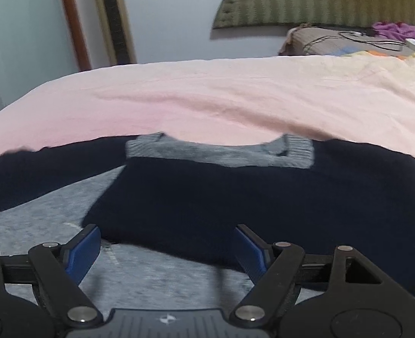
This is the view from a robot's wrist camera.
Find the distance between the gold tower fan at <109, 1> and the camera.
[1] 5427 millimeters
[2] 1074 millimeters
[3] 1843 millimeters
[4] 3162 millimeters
[2] 1074 millimeters
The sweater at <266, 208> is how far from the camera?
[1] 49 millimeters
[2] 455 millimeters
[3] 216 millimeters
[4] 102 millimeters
[3] 216 millimeters
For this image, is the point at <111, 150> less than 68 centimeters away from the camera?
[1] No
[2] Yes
[2] Yes
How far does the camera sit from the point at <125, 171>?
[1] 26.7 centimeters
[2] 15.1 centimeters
[1] 26.7 centimeters
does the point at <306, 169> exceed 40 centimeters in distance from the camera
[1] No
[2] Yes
[1] No
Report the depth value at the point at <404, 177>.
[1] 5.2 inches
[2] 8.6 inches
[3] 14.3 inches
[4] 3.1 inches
[2] 8.6 inches
